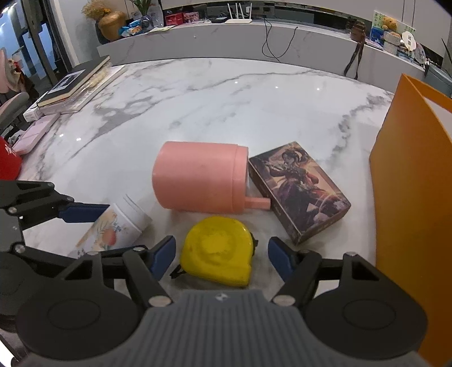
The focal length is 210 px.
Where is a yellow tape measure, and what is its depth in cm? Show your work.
Position in the image: (217, 251)
Edges: (185, 239), (252, 258)
Size in pixels = sqrt((252 - 185)**2 + (258 - 239)**2) = 70 px
Actual size ~ 5.1 cm
Distance from the camera = focal length * actual size / size in pixels = 210 * 5.1 / 70 = 15.3 cm
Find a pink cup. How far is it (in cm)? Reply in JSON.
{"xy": [198, 181], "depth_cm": 15.2}
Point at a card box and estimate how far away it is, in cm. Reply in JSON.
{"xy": [299, 189], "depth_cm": 16.7}
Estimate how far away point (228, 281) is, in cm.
13.5
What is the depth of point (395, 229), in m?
0.12
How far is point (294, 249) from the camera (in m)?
0.16
